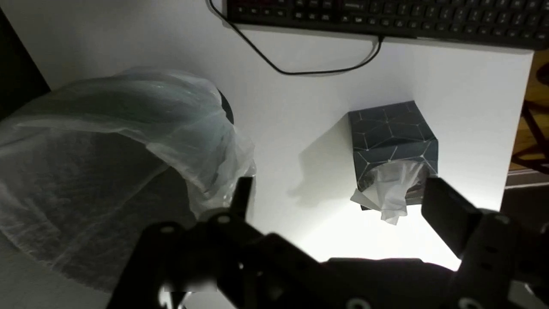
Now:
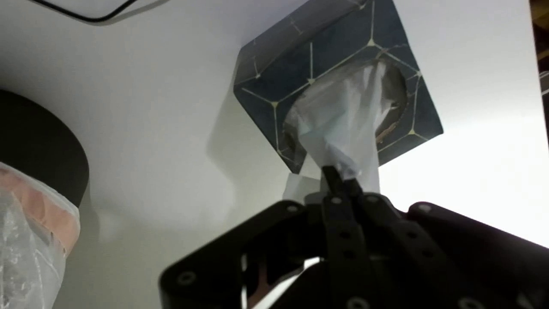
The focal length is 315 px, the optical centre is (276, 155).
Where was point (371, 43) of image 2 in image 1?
[422, 156]
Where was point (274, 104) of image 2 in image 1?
[368, 163]
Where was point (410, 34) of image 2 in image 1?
[442, 138]
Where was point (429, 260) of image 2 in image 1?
on the gripper
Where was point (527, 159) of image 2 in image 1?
hidden
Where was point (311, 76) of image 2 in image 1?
[390, 159]
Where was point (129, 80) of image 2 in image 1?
[281, 103]
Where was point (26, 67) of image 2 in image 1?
[232, 77]
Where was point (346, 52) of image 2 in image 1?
[409, 155]
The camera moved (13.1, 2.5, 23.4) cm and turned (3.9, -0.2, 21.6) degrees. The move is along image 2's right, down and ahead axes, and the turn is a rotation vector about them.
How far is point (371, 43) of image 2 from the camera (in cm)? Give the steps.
In image 1: (422, 156)
Lens distortion: small
Corrected for the turn = (422, 156) rotated by (-3.9, 0.2, -21.6) degrees = (417, 123)
Parallax in y = 123 − 43 = 80 px
Pixels from centre = 123 − 155 = -32 px
Depth = (focal length × move down − pixels from centre × move ahead) / parallax = (315 × 2.5 − (-32) × 23.4) / 80 = (787.5 − (-748.8)) / 80 = 1536.3 / 80 = 19.2 cm
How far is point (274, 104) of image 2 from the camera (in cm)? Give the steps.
In image 1: (368, 163)
Lens distortion: small
Corrected for the turn = (368, 163) rotated by (-3.9, 0.2, -21.6) degrees = (370, 149)
Parallax in x = 370 − 274 = 96 px
Pixels from centre = 370 − 276 = 94 px
Depth = (focal length × move right − pixels from centre × move ahead) / parallax = (315 × 13.1 − 94 × 23.4) / 96 = (4126.5 − 2199.6) / 96 = 1926.9 / 96 = 20.1 cm
